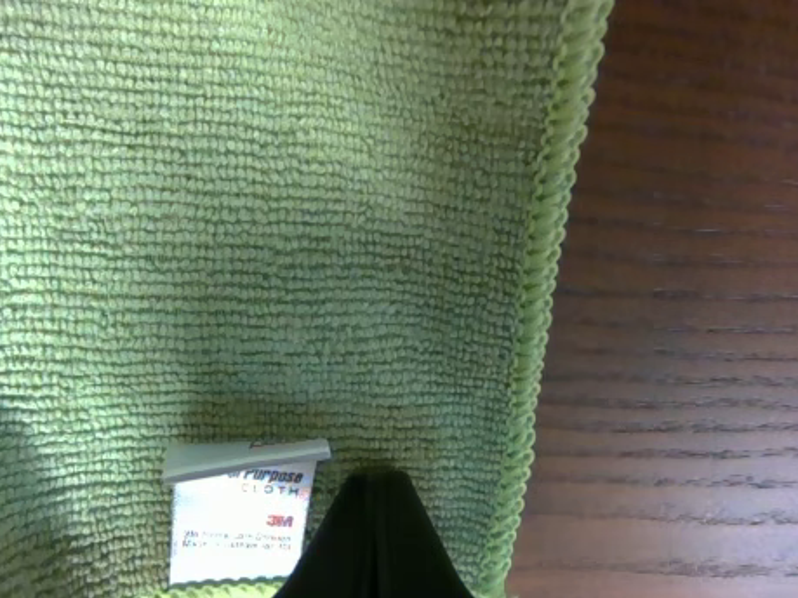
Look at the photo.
Q1. Is the small white tag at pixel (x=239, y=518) too wide for fingers limited to a 4 cm opening?
A1. No

Q2. Picture-wise, is the small white tag up or down from the lime-green cloth at pixel (x=192, y=216)?
A2. Down

Q3. Right or left: which way would the lime-green cloth at pixel (x=192, y=216) need to move to be horizontally centred in the frame?
A3. Right

Q4. In which horizontal direction must the small white tag be translated to be centred in the frame?
A4. Right

